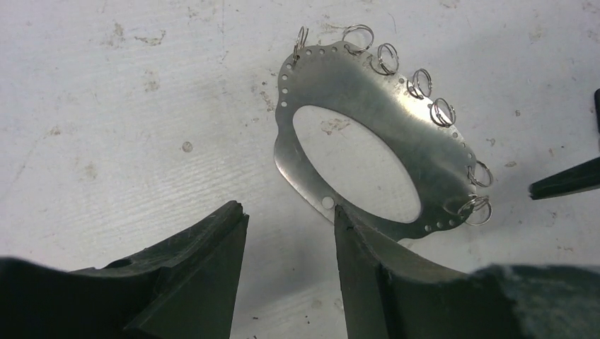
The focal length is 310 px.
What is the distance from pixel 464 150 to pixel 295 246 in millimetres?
150

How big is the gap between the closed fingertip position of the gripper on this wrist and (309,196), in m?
0.060

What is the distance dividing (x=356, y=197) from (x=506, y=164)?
130 mm

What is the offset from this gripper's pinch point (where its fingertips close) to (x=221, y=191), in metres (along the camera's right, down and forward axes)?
(-0.044, -0.005, 0.048)

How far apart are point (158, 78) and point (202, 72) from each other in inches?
1.10

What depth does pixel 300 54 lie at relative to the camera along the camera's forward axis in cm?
22.0

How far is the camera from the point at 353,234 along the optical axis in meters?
0.099

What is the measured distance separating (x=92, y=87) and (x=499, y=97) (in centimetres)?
30.0

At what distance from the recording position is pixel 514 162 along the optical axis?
0.796ft

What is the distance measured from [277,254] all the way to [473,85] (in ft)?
0.668

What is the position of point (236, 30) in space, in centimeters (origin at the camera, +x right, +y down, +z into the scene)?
(-4.3, -10.1, 21.4)

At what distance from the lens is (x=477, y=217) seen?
230 mm

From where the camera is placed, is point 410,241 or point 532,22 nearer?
point 410,241

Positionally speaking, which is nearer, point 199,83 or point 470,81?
point 199,83

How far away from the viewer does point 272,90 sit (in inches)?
8.39

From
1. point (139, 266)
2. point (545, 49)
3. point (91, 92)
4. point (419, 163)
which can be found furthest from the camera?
point (545, 49)

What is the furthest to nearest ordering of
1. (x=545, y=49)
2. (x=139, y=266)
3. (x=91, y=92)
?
(x=545, y=49)
(x=91, y=92)
(x=139, y=266)

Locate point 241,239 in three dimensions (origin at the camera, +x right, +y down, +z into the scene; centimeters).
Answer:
(-2.6, 3.0, 13.9)

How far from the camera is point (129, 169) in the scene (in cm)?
18.9

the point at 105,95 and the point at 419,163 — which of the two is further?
the point at 419,163

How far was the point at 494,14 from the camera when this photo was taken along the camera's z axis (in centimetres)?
25.9

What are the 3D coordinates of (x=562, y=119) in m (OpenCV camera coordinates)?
(0.225, -0.046, 0.257)

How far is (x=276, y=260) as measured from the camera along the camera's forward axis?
198 mm

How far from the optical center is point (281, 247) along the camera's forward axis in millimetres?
200

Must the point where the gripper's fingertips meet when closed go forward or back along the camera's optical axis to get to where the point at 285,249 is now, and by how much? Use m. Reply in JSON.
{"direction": "forward", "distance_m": 0.051}

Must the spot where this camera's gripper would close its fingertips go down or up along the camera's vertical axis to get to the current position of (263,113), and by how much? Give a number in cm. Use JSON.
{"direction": "up", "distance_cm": 5.8}

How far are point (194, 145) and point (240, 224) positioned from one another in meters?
0.086
